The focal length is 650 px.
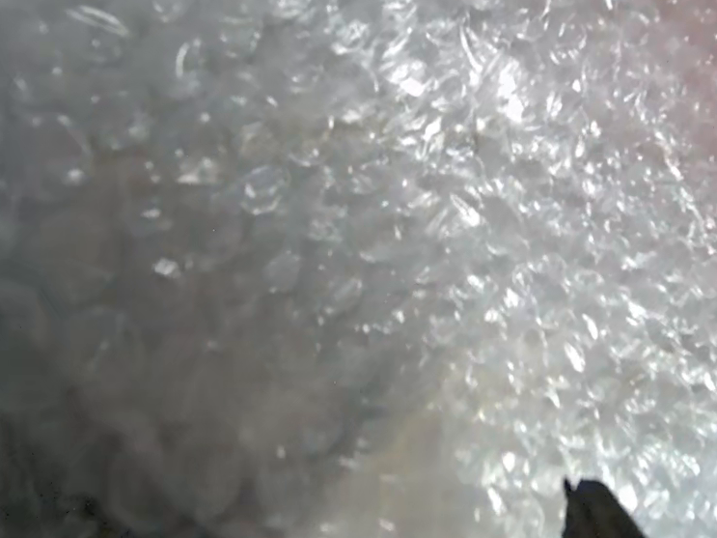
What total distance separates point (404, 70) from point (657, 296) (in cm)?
8.0

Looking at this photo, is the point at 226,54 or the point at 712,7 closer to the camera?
the point at 226,54

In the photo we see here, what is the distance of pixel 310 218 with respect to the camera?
0.11 meters

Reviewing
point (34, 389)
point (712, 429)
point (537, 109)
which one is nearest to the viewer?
point (34, 389)

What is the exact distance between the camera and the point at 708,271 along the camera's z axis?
0.496 feet

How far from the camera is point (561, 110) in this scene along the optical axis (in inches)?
4.88

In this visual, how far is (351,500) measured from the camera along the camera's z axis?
11.8 centimetres

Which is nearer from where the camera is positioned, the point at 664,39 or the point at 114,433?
the point at 114,433

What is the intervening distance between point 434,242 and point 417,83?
0.03 metres

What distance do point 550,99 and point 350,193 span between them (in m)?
0.05

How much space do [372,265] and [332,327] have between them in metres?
0.01

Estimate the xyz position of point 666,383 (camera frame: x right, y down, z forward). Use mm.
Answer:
(73, 25, 150)

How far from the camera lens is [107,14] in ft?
0.29

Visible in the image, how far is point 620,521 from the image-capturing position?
85mm

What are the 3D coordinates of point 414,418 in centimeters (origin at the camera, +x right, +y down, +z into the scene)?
(1.1, 2.4, 12.1)

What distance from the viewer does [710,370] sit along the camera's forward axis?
6.16 inches

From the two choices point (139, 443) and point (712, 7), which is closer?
point (139, 443)

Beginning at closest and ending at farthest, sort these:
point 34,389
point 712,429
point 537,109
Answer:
point 34,389
point 537,109
point 712,429

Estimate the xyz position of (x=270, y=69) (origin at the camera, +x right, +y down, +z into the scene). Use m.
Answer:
(-0.013, -0.029, 0.099)

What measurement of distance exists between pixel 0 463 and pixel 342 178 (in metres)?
0.06

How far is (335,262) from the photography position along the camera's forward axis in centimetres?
10.9

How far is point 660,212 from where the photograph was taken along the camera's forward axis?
141 millimetres

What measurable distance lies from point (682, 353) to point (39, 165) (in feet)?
0.45
